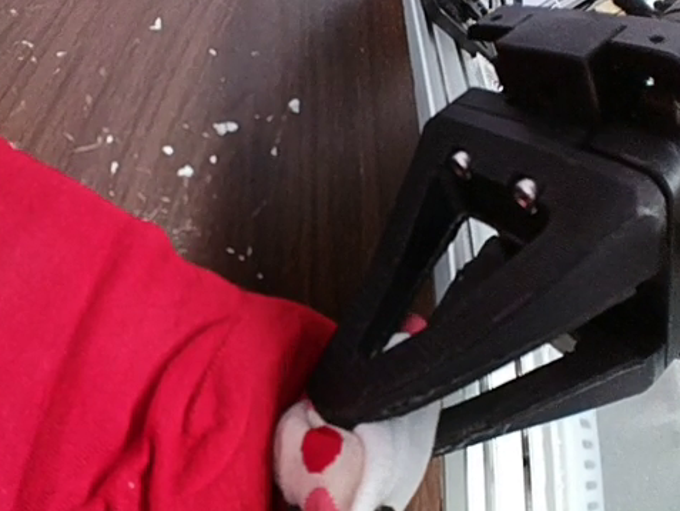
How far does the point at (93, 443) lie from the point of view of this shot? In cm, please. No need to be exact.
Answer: 8
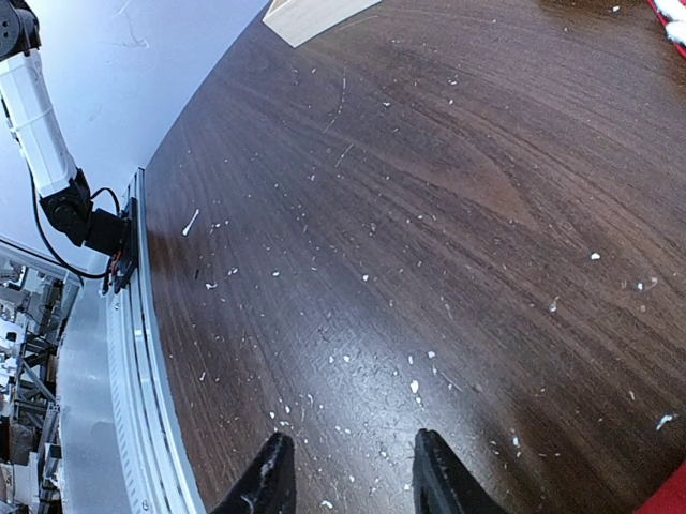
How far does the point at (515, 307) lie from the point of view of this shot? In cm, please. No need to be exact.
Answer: 13
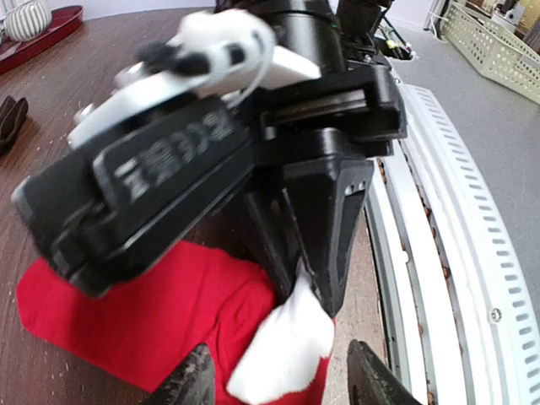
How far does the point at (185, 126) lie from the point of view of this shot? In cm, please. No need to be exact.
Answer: 5
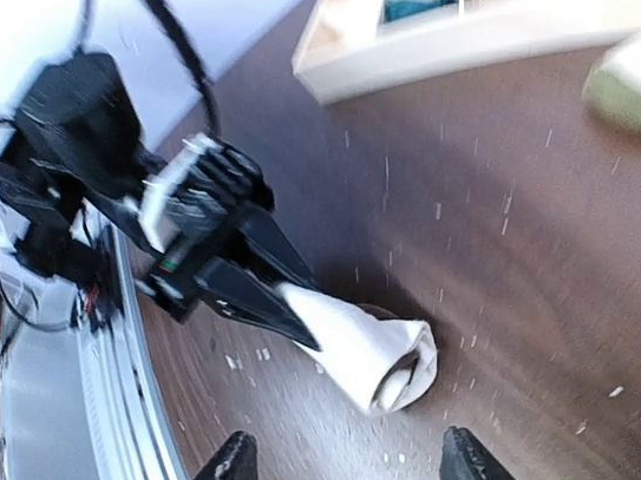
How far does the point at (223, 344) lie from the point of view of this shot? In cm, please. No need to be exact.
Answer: 32
